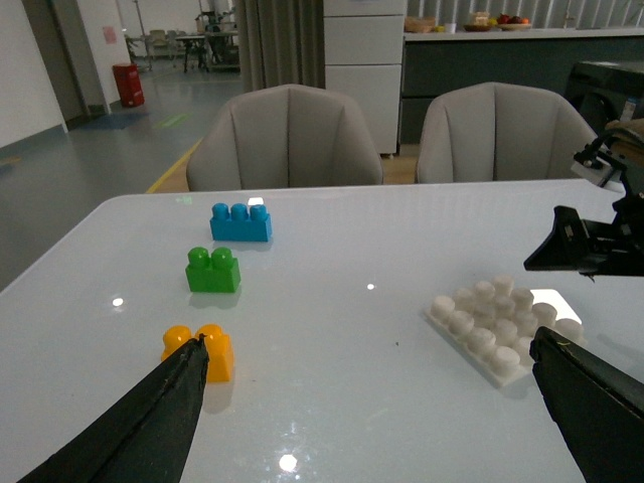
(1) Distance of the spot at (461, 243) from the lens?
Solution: 65.3 cm
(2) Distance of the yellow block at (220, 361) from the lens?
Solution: 40.1 cm
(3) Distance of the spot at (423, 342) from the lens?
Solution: 45.6 cm
